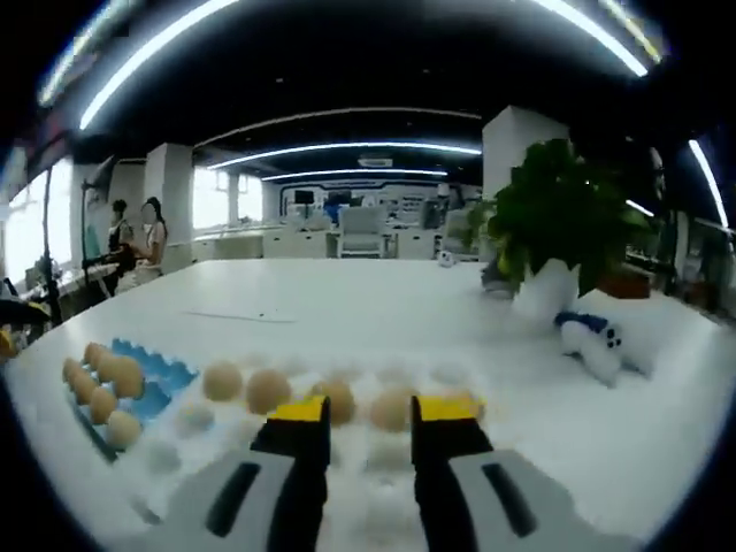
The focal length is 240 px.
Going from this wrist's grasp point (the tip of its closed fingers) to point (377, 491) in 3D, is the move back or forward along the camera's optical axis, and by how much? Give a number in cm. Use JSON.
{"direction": "back", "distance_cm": 2.6}

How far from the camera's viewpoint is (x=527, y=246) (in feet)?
1.043

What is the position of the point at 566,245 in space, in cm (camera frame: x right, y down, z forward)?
(29.9, -6.0, 27.8)

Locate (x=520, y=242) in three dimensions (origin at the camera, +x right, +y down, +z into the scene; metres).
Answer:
(0.233, -0.067, 0.323)

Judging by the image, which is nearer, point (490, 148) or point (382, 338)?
point (382, 338)

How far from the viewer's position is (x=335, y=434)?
14.6cm

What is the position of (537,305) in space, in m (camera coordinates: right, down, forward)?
(0.308, 0.039, 0.370)

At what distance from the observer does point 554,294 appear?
344 mm

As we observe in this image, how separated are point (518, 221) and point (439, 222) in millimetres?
3025

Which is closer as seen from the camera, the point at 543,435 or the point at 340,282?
the point at 543,435

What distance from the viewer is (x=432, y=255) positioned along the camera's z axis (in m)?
2.527

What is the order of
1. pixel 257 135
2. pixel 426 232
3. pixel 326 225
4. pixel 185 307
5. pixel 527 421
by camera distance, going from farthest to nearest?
pixel 257 135, pixel 326 225, pixel 426 232, pixel 185 307, pixel 527 421

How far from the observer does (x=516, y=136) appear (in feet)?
7.078

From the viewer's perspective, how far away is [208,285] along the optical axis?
0.599m

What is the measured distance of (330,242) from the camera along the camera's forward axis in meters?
2.621

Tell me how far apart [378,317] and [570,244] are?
0.350 metres

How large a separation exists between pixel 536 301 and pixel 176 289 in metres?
0.915

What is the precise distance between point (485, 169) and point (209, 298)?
3.806 metres

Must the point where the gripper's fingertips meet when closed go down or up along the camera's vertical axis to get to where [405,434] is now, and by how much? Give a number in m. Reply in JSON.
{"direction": "down", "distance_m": 0.049}

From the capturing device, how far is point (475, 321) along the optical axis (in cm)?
40.2

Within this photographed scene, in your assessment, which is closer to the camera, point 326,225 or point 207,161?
point 326,225

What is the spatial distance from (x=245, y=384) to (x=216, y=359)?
0.138 metres

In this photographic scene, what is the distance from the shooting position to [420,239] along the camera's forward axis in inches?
98.67

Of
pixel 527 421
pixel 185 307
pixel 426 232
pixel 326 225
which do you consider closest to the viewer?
pixel 527 421

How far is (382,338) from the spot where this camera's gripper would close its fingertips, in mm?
225

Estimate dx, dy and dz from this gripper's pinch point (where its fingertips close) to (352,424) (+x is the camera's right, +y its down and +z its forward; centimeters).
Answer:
(-2.5, 4.7, 2.7)

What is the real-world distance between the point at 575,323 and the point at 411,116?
13.735 feet
